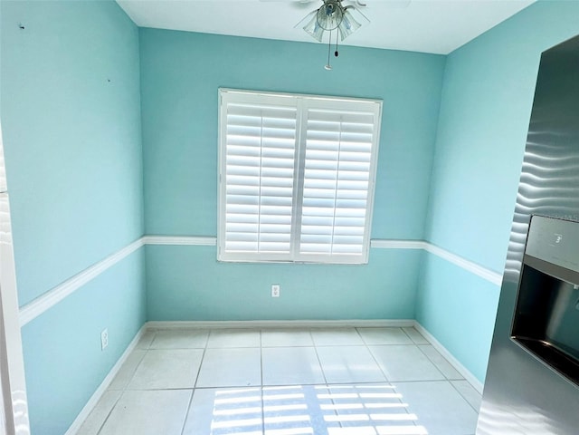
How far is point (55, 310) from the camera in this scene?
134 cm

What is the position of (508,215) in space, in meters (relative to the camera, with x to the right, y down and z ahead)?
(1.34, -0.01, 1.76)

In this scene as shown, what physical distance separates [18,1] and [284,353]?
7.96 feet

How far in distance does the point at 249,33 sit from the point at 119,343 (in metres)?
2.46

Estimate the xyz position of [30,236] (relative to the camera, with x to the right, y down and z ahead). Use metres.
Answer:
(-1.05, 0.08, 1.17)

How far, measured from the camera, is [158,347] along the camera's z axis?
228 centimetres

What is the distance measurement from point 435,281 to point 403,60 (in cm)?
188

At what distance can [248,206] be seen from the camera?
2.40 m

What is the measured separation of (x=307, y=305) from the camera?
263 centimetres

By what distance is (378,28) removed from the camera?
2.03m

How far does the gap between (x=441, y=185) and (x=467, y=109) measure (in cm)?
61

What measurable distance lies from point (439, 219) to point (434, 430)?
4.97 ft

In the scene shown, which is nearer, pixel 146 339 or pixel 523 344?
pixel 523 344

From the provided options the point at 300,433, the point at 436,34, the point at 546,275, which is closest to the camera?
the point at 546,275

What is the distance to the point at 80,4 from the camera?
1.45 metres

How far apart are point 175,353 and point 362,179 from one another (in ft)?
6.71

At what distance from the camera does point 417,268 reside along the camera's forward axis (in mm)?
2684

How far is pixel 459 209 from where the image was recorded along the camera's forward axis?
2.21 m

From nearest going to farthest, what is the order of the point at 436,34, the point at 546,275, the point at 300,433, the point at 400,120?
1. the point at 546,275
2. the point at 300,433
3. the point at 436,34
4. the point at 400,120

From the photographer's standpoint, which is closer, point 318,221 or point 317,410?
point 317,410

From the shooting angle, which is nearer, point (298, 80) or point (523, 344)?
point (523, 344)

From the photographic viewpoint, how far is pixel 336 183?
2428 mm

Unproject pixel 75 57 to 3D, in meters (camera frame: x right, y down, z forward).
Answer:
(-1.06, -0.79, 1.42)
